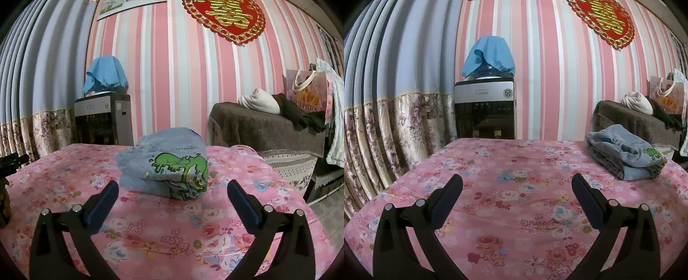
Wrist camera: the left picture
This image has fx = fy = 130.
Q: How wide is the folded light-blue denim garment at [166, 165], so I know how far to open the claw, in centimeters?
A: 19 centimeters.
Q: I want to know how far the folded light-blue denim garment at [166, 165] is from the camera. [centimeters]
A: 25 centimeters.
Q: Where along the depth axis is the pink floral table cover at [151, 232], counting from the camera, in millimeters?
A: 168 millimeters.
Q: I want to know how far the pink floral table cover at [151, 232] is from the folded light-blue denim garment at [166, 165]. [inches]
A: 5 inches.
